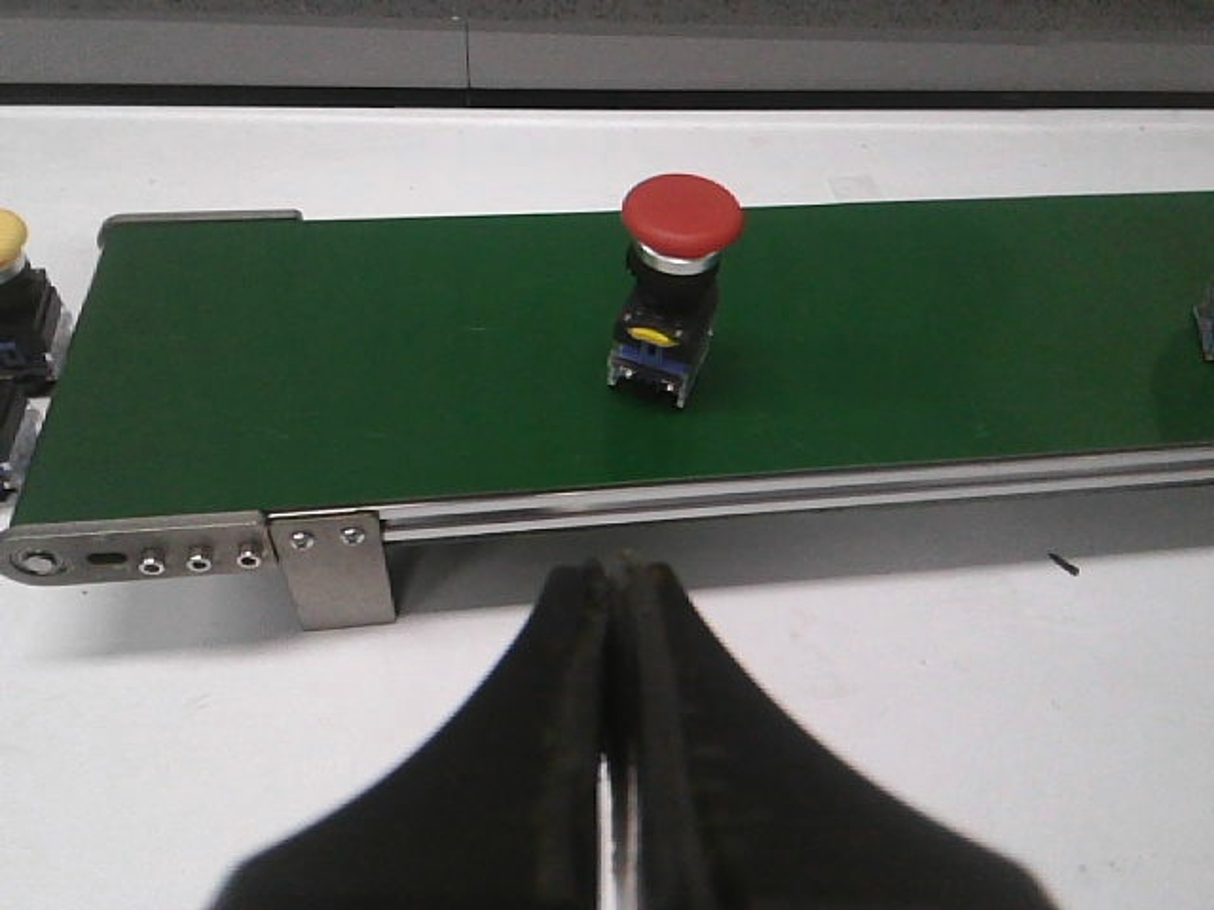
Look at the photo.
Question: In a right-to-left scan of the image, is the yellow button @ 14,232 met before or after the midpoint?
Answer: after

Question: If something is placed just left of the yellow button @ 14,232 in the picture, is it on the side of the yellow button @ 14,232 that faces the red button @ 685,217?
Answer: no

